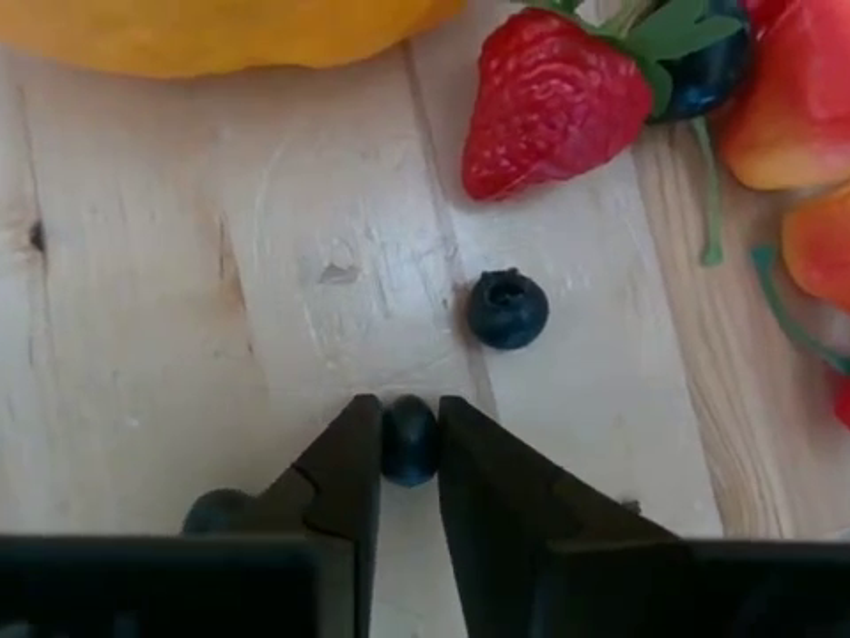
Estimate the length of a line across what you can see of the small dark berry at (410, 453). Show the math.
True span ~ 1.6 cm
Edges: (410, 396), (410, 486)
Span in pixels = 486 - 396 = 90 px
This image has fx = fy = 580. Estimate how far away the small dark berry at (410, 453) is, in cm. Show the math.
Depth = focal length * true span / span in pixels = 580 * 1.6 / 90 = 10.3 cm
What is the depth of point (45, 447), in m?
0.096
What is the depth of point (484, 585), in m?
0.076
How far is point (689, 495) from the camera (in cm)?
11.9
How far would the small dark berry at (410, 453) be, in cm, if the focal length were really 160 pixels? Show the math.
Depth = focal length * true span / span in pixels = 160 * 1.6 / 90 = 2.8 cm
